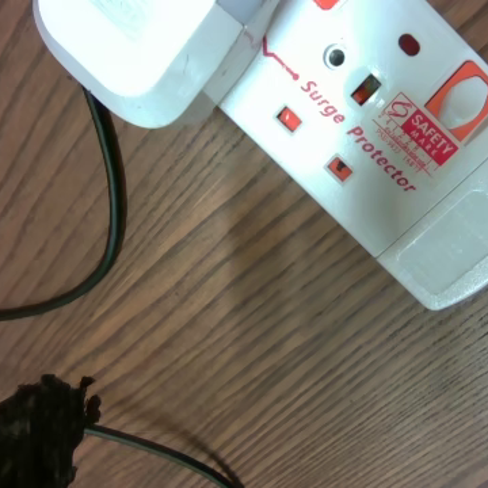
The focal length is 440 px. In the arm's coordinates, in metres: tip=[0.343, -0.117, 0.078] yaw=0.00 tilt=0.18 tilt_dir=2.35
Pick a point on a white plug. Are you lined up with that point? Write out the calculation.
White plug: pixel (143, 56)
Where the gripper would land: (324, 266)
Offset right in the picture: about -0.041 m
Offset up in the picture: about 0.072 m
Picture right, in the arm's axes = (cos(yaw), sin(yaw)) = (cos(0.00), sin(0.00)) = (1.000, 0.000)
Picture up, in the arm's axes = (-sin(yaw), cos(yaw)) = (0.000, 1.000)
Move = offset right * picture right + offset up * picture up = -0.041 * (1.000, 0.000) + 0.072 * (0.000, 1.000) = (-0.041, 0.072) m
New position = tip + move = (0.343, -0.117) + (-0.041, 0.072) = (0.302, -0.045) m
Distance to move = sqrt((-0.041)^2 + 0.072^2) = 0.083 m
Lined up (within 0.02 m)? 0.083 >= 0.02, so no
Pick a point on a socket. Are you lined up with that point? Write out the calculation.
Socket: pixel (408, 137)
Where the gripper would land: (324, 266)
Offset right in the picture: about 0.026 m
Offset up in the picture: about 0.052 m
Picture right, in the arm's axes = (cos(yaw), sin(yaw)) = (cos(0.00), sin(0.00)) = (1.000, 0.000)
Picture up, in the arm's axes = (-sin(yaw), cos(yaw)) = (0.000, 1.000)
Move = offset right * picture right + offset up * picture up = 0.026 * (1.000, 0.000) + 0.052 * (0.000, 1.000) = (0.026, 0.052) m
New position = tip + move = (0.343, -0.117) + (0.026, 0.052) = (0.369, -0.065) m
Distance to move = sqrt(0.026^2 + 0.052^2) = 0.058 m
Lined up (within 0.02 m)? 0.058 >= 0.02, so no
